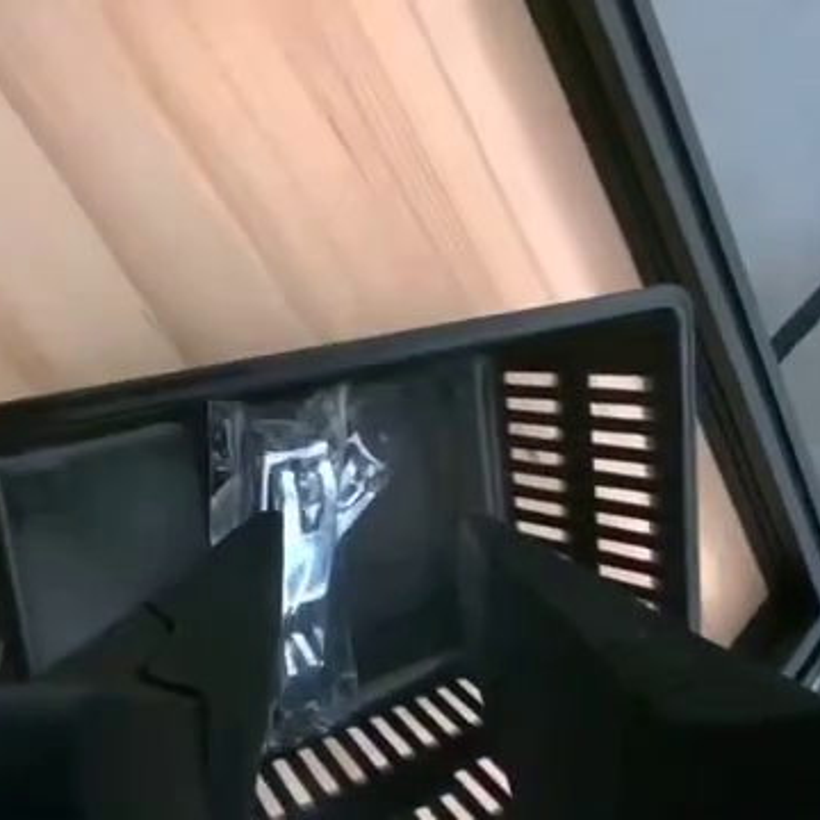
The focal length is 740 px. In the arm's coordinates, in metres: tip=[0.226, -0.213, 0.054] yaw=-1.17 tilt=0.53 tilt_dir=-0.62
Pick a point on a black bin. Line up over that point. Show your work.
Black bin: at (105, 529)
Spot straight below the gripper: (236, 474)
Gap right in the image ~ -0.028 m
Gap up in the image ~ -0.010 m
Image right, in the arm's axes = (cos(yaw), sin(yaw)) = (cos(-1.17), sin(-1.17)) = (0.390, -0.921)
Image up, in the arm's axes = (-sin(yaw), cos(yaw)) = (0.921, 0.390)
Move = gap right * image right + gap up * image up = -0.028 * (0.390, -0.921) + (-0.010) * (0.921, 0.390) = (-0.020, 0.022) m
New position = tip + move = (0.226, -0.213) + (-0.020, 0.022) = (0.206, -0.191) m
Length of the move = sqrt((-0.020)**2 + 0.022**2) = 0.030 m
Already lined up (within 0.02 m)? 0.030 >= 0.02, so no
